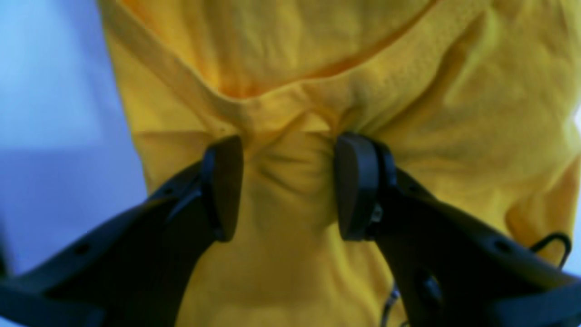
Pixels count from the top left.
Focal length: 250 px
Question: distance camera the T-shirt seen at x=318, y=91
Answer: 107mm

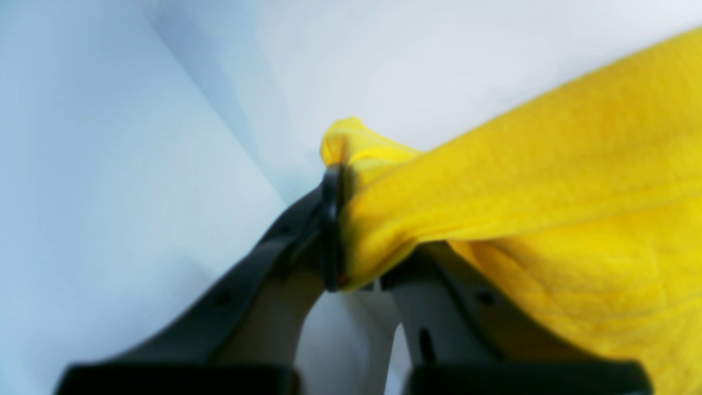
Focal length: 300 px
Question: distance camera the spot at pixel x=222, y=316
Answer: 58mm

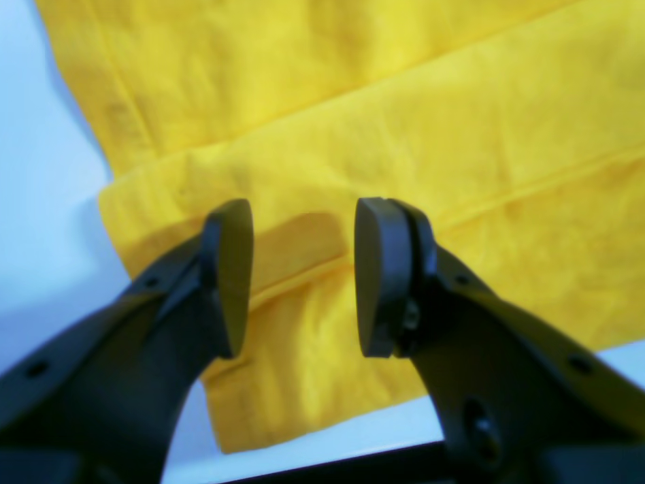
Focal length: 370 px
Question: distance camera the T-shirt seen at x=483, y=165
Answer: 129mm

